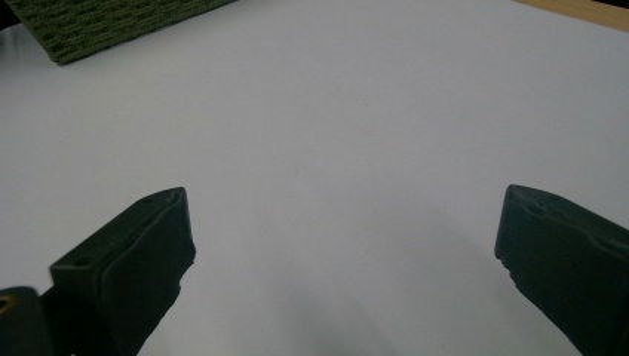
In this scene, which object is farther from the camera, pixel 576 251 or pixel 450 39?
pixel 450 39

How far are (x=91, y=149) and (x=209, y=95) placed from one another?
103 mm

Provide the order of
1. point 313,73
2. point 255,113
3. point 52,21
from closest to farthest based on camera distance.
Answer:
1. point 255,113
2. point 313,73
3. point 52,21

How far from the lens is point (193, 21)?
15.66 inches

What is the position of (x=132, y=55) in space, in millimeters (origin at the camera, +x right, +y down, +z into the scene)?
(-201, -136, 355)

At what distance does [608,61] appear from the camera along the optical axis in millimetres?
255

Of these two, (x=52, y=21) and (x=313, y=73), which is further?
(x=52, y=21)

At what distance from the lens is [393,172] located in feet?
0.667

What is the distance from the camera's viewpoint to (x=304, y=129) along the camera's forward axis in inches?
9.44

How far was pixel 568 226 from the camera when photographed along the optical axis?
6.7cm

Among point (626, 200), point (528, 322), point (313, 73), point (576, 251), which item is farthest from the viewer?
point (313, 73)

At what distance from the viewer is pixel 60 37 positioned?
13.37 inches

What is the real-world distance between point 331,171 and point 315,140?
33mm

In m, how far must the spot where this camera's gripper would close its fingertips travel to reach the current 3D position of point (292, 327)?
0.074

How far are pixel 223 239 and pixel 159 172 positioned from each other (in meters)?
0.081

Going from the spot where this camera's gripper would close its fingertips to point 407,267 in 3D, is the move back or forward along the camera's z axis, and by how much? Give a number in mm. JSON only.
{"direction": "forward", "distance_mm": 49}

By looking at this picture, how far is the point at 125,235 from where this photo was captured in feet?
0.209

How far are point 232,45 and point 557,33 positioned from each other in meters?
0.314

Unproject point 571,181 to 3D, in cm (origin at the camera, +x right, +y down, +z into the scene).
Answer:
(14.9, 0.2, 18.4)

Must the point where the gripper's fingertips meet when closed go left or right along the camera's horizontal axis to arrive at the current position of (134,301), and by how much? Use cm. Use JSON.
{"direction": "left", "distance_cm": 4.4}

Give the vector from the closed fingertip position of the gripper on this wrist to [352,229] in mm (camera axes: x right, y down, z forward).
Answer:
(12, 22, 67)

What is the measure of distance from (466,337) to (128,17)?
440 mm

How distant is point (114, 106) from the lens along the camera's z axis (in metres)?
0.291

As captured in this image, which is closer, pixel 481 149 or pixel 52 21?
pixel 481 149

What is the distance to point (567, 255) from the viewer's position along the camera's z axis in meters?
0.067

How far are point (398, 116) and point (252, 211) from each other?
12.7 cm

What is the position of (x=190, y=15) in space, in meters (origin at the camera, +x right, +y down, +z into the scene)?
(-0.156, -0.206, 0.406)
